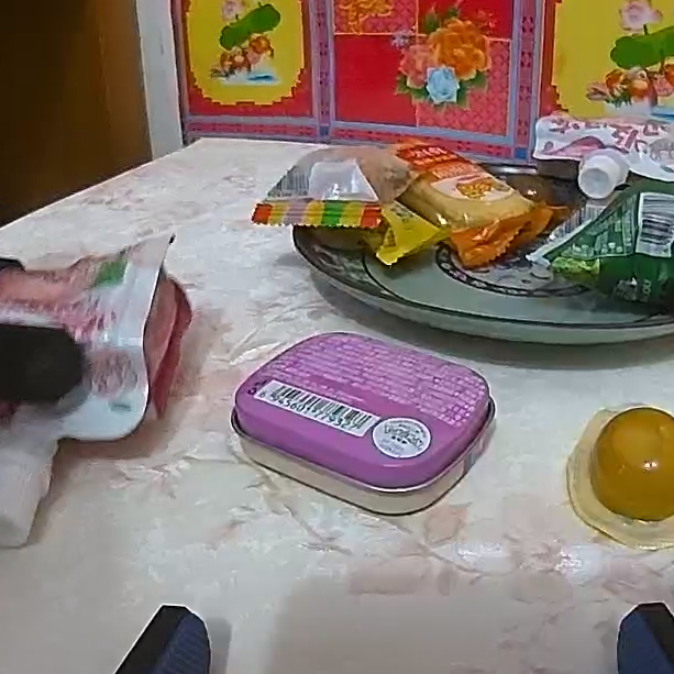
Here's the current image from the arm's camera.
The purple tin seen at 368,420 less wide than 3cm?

no

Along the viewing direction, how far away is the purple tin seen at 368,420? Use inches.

6.0

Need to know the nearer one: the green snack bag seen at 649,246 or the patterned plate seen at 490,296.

green snack bag

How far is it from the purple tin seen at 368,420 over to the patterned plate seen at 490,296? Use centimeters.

9.9

